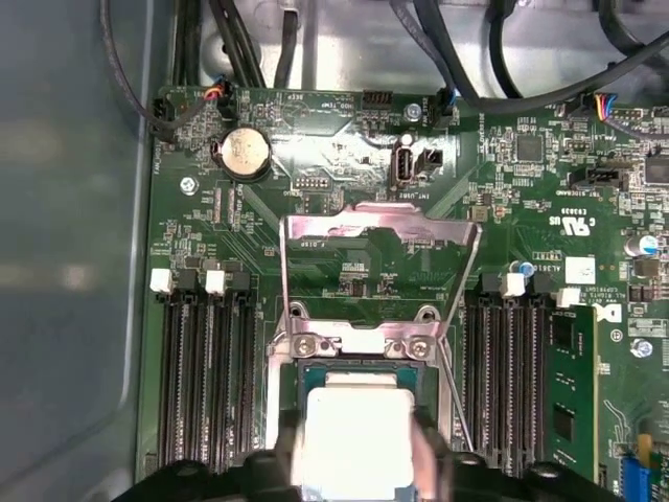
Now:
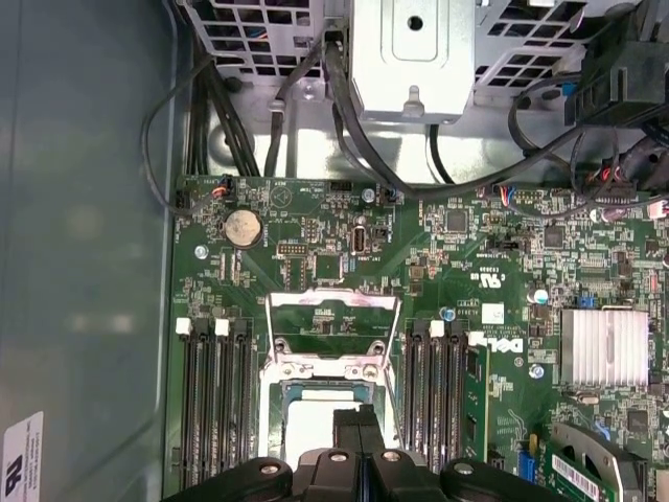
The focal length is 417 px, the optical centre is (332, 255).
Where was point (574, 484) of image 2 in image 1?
out of view
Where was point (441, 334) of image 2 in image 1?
[520, 291]
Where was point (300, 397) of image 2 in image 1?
[323, 383]
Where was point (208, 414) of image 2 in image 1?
[196, 406]
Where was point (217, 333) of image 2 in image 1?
[209, 289]
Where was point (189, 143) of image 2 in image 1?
[176, 54]
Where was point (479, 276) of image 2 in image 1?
[560, 220]
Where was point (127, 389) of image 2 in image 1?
[71, 363]
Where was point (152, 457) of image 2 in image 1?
[117, 466]
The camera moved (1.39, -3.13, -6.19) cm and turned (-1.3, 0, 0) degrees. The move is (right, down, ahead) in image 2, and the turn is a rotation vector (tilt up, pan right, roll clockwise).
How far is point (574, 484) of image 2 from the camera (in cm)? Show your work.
Match in image 1: out of view, so can't triangulate
Depth ≈ 19.2 cm
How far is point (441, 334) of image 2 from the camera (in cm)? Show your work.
Match in image 1: (520, 291)
Lens distortion: small
Corrected for the turn = (520, 291) rotated by (1.3, 0, 0) degrees = (520, 281)
Shift in x = 520 − 441 = 79 px
Pixels from centre = 520 − 332 = 188 px
Depth = (focal length × move right − pixels from centre × move ahead) / shift = (417 × 1.39 − 188 × (-6.19)) / 79 = (579.63 − (-1163.72)) / 79 = 1743.35 / 79 = 22.1 cm
